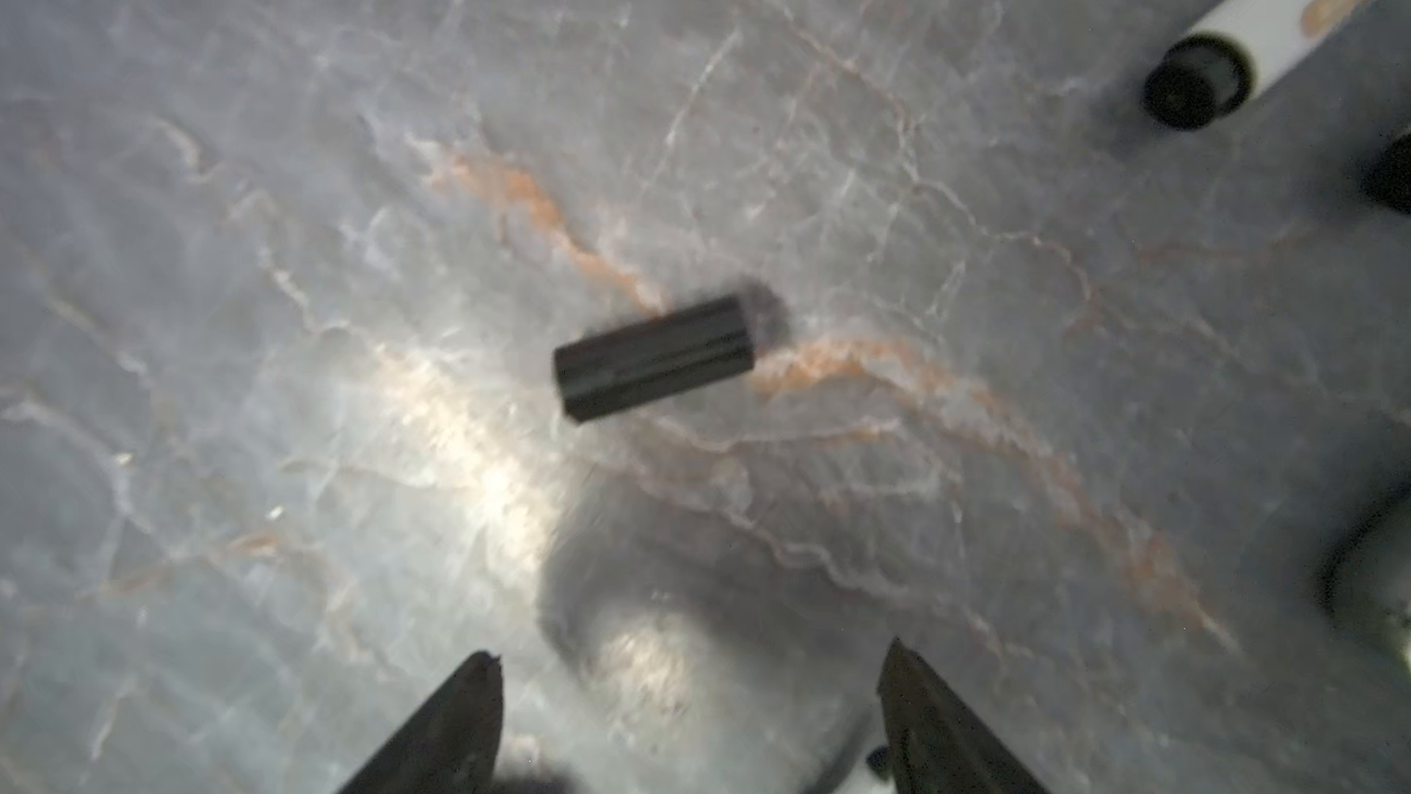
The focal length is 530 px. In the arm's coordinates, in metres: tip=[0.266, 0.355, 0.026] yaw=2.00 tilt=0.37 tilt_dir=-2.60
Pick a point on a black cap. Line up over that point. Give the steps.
Black cap: pixel (1202, 80)
Spot straight below the gripper: (691, 643)
Error right in the picture ≈ 0.079 m
Error up in the picture ≈ 0.097 m
Picture right, in the arm's axes = (cos(yaw), sin(yaw)) = (cos(2.00), sin(2.00)) = (-0.416, 0.909)
Picture up, in the arm's axes = (-sin(yaw), cos(yaw)) = (-0.909, -0.416)
Move = error right * picture right + error up * picture up = 0.079 * (-0.416, 0.909) + 0.097 * (-0.909, -0.416) = (-0.121, 0.031) m
New position = tip + move = (0.266, 0.355) + (-0.121, 0.031) = (0.145, 0.386) m
Length of the move = sqrt((-0.121)^2 + 0.031^2) = 0.125 m
Lined up already (within 0.02 m)? 0.125 >= 0.02, so no
